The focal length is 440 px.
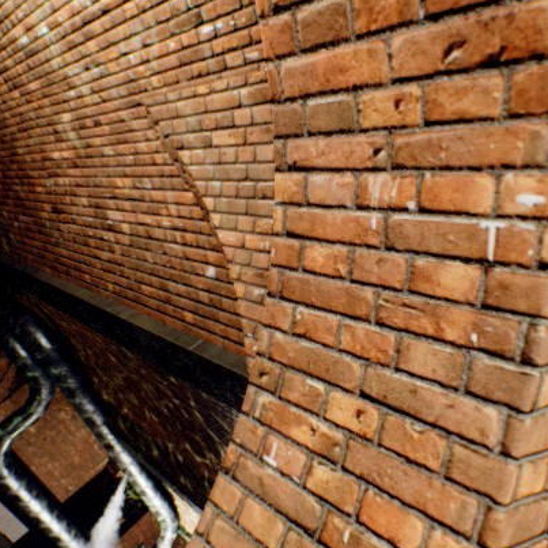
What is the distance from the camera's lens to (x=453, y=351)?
31.3 inches

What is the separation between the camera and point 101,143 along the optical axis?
12.7ft

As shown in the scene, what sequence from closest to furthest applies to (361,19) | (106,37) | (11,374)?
(361,19) < (106,37) < (11,374)

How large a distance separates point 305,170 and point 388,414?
0.60 meters

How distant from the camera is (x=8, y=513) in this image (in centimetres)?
1452

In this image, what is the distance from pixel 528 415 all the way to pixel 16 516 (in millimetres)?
18174

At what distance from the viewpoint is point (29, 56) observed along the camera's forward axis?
4.02 meters

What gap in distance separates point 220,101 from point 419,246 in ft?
6.31

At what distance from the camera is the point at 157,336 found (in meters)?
4.09

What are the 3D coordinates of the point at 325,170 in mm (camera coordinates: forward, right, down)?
(1026, 127, -238)

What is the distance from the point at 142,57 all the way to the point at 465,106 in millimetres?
2596

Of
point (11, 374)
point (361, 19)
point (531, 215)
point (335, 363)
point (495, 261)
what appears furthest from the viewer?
point (11, 374)

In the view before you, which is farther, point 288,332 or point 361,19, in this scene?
point 288,332

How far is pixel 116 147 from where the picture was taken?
3701 mm

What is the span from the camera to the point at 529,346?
70 cm

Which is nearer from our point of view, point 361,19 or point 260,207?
point 361,19

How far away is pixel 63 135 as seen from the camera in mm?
4368

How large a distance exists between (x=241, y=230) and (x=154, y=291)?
191 cm

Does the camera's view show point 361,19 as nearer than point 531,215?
No

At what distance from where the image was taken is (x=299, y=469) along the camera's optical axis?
1.00m

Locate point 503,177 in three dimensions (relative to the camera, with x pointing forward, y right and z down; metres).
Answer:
(0.72, 0.40, -0.17)

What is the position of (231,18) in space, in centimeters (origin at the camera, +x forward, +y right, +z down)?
(218, -18, -120)

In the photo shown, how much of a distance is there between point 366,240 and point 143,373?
22.9 ft
